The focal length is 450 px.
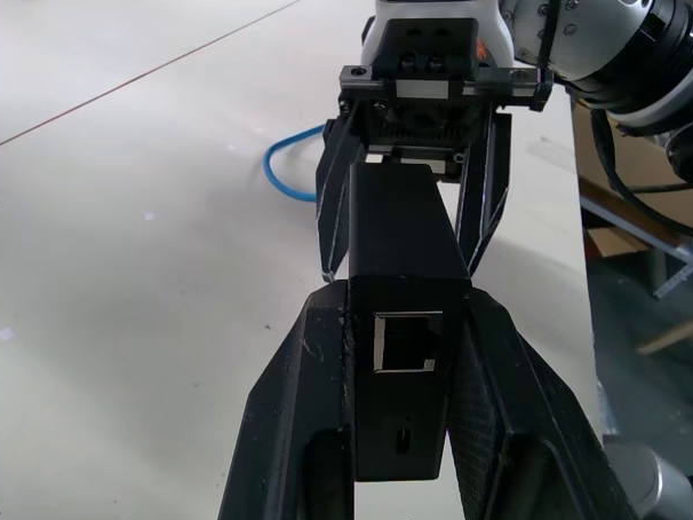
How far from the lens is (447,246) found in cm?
8.5

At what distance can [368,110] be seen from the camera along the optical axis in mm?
164

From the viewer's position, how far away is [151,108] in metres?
0.322

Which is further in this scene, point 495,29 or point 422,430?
point 495,29

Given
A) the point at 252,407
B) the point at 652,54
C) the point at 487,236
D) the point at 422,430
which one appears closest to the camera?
the point at 252,407

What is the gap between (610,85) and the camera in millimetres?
229

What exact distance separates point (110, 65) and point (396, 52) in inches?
11.11

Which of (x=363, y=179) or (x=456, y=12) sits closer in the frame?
(x=363, y=179)

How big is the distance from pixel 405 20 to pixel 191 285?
160 mm

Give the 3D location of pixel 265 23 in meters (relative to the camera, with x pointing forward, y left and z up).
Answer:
(0.471, 0.085, 0.249)

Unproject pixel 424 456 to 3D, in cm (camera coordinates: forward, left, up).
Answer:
(9.1, -1.6, -4.0)

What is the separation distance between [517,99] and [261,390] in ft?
0.438

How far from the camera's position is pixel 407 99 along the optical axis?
156 millimetres

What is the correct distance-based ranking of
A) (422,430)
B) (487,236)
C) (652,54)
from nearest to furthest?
(422,430) < (487,236) < (652,54)

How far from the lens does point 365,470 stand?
3.67 inches

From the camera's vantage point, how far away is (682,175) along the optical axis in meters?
0.256

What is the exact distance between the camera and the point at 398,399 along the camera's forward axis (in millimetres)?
84

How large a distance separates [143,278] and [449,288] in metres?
0.194

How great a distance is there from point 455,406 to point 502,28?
145mm

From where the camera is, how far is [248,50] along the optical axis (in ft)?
1.373

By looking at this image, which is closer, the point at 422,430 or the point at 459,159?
the point at 422,430

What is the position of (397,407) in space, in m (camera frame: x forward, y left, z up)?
(0.085, -0.010, -0.028)

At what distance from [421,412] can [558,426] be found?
0.030 metres
